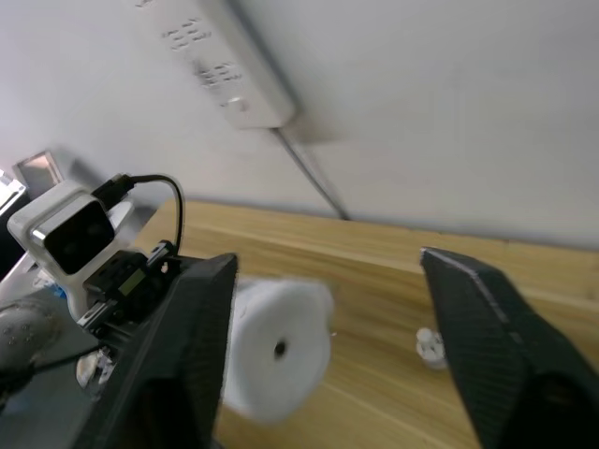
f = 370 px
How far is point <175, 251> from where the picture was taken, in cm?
27.1 cm
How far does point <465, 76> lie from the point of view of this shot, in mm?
244 mm
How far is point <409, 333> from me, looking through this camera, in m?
0.365 m
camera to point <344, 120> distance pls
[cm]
33.9 cm
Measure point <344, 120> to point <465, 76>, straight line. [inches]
4.7 in
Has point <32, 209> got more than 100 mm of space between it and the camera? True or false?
true
